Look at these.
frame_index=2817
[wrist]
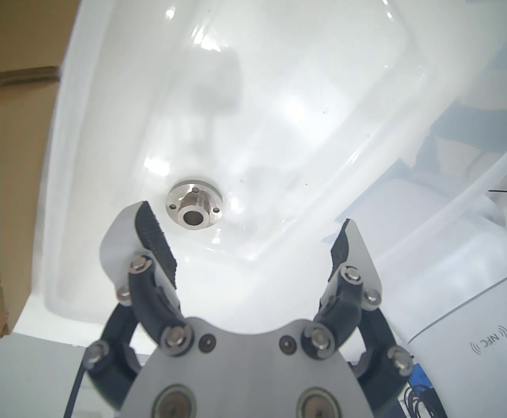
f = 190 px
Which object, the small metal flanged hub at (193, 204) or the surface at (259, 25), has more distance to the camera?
The small metal flanged hub at (193, 204).

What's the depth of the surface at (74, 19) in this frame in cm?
About 10.1 centimeters.

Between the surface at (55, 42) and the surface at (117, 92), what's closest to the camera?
The surface at (55, 42).

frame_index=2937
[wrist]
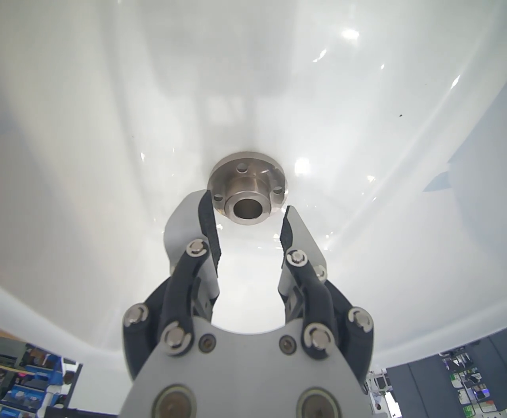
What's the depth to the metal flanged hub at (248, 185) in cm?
About 12.3 centimeters.

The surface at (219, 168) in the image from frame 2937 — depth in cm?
About 12.2 centimeters.

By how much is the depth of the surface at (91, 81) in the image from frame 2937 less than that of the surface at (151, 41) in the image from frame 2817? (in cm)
2.6 centimeters.

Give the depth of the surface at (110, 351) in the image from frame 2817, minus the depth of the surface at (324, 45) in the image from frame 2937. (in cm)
-2.1 centimeters.

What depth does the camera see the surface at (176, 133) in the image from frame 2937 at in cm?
About 11.2 centimeters.

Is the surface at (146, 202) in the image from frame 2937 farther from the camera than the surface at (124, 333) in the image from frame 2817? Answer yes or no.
Yes.

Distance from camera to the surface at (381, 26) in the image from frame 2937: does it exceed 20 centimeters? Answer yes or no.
No.

